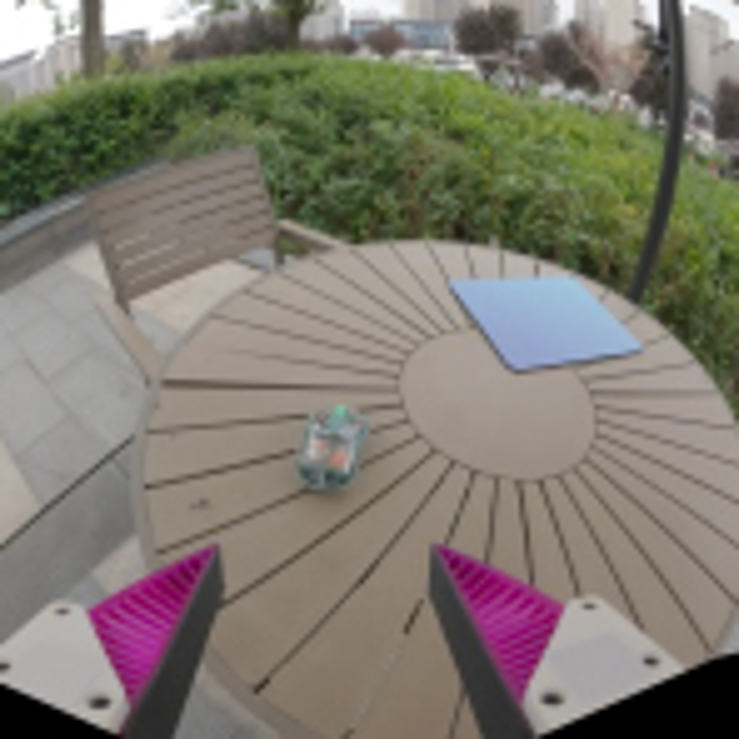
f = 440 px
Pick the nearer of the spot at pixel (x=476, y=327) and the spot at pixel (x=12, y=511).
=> The spot at pixel (x=476, y=327) is nearer.
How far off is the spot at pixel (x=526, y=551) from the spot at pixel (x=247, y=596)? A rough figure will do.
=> Estimated: 24 cm.
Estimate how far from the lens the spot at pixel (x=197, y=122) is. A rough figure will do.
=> It's roughly 241 cm from the lens.
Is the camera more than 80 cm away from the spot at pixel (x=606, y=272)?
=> yes
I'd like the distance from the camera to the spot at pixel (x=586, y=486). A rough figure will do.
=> 40 cm or so.
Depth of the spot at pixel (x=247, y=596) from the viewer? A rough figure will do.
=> It's about 30 cm away.
